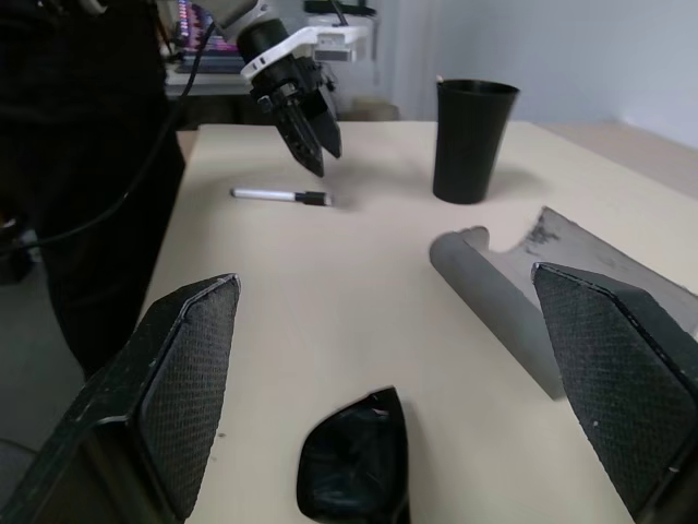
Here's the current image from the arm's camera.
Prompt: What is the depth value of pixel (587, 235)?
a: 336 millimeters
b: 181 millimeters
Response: a: 336 millimeters

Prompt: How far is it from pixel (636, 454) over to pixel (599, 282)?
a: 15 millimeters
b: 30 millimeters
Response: b: 30 millimeters

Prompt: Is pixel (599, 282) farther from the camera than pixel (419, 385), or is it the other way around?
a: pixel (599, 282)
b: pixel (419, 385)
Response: b: pixel (419, 385)

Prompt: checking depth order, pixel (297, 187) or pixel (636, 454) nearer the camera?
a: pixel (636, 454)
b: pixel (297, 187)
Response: a: pixel (636, 454)

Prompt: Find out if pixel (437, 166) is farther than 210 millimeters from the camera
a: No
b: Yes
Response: b: Yes

